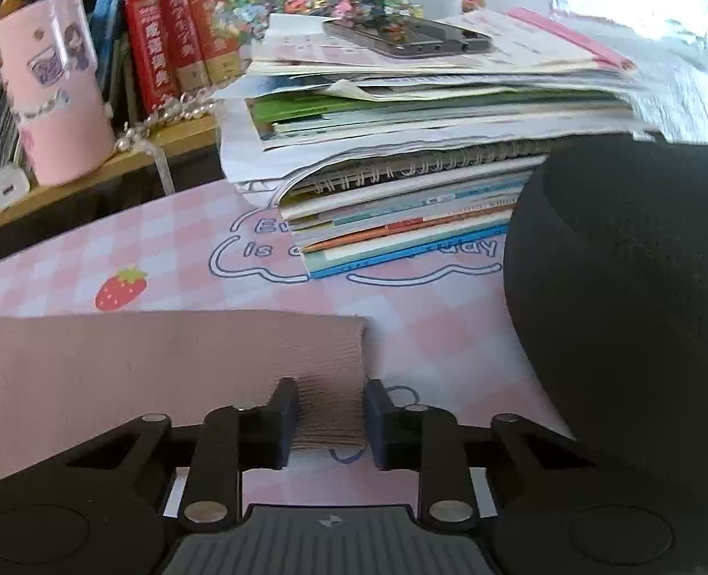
Taking depth into account, the surface at x=543, y=82 and the surface at x=628, y=244 are 10.7 centimeters apart.
Judging by eye, the surface at x=297, y=542 is 5.0 centimeters from the camera.
Taking the surface at x=628, y=244 as the reference, the surface at x=543, y=82 is farther away by 5.5 centimeters.
The surface at x=275, y=147 lies at roughly 18.2 centimeters from the camera.
